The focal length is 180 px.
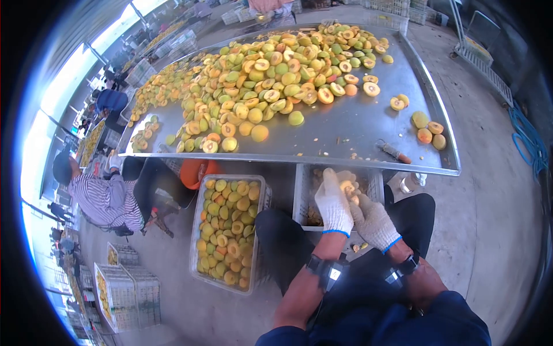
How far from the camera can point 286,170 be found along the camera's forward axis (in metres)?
1.045

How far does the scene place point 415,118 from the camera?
21.57 inches

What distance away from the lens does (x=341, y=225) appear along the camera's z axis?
0.336 m

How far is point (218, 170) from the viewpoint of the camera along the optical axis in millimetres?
951

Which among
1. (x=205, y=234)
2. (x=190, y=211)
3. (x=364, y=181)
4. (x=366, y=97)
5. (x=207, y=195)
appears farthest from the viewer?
(x=190, y=211)

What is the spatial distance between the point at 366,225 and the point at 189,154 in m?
0.735

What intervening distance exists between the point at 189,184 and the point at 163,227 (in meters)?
0.473

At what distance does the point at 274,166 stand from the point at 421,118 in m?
0.820

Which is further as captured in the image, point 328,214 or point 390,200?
point 390,200

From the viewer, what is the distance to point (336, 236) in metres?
0.336

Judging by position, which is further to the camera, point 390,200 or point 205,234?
point 390,200

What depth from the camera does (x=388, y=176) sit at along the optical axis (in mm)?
664

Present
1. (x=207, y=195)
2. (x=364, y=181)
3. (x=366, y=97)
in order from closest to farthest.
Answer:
1. (x=366, y=97)
2. (x=207, y=195)
3. (x=364, y=181)

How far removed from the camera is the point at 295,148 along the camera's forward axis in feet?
2.076

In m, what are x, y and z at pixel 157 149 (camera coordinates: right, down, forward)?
(-0.821, -0.175, 0.835)

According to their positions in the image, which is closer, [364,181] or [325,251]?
[325,251]

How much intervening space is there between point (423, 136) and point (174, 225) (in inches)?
63.21

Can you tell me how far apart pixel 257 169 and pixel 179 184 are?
60.0 centimetres

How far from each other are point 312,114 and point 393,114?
0.333 metres

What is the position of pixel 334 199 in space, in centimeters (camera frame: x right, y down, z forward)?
(8.4, 4.3, 35.0)

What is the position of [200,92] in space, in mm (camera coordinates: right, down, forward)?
(-555, -514, 872)

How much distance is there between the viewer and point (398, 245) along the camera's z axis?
0.307 meters

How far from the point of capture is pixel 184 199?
3.577ft
